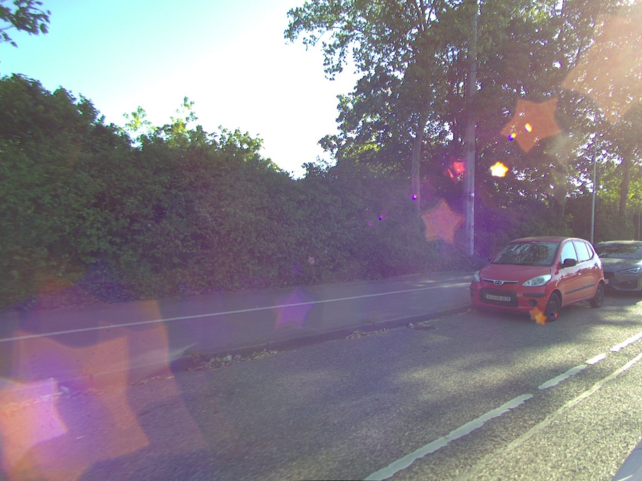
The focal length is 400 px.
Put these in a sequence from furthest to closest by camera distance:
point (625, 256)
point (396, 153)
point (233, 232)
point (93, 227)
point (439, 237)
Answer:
point (396, 153), point (439, 237), point (625, 256), point (233, 232), point (93, 227)

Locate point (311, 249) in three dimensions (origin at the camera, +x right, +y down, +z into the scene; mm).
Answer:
(-237, 228, 10297)

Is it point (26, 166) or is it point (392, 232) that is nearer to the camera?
point (26, 166)

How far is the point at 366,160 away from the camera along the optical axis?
1757 centimetres

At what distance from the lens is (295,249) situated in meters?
10.2

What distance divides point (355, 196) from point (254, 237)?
420cm

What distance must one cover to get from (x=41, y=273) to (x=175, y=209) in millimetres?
2442

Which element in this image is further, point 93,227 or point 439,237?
point 439,237

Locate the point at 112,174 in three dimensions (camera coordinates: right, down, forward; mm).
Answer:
(-4153, -1267, 8158)

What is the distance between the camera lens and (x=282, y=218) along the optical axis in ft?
32.9

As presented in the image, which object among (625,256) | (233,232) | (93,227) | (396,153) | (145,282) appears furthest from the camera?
(396,153)

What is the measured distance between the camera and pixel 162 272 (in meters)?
8.25

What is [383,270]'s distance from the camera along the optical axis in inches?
475

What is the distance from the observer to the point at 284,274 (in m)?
9.86

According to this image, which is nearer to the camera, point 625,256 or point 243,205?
point 243,205

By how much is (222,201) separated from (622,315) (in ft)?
27.8

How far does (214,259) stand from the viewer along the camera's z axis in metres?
8.94

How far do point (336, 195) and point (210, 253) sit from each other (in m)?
4.51

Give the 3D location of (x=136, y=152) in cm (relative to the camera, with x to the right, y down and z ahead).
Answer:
(-409, -189, 903)

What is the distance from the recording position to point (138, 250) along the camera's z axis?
338 inches

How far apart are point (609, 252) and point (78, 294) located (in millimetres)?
14133

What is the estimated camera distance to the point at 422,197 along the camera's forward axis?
1589 cm

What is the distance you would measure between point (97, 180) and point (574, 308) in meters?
9.95
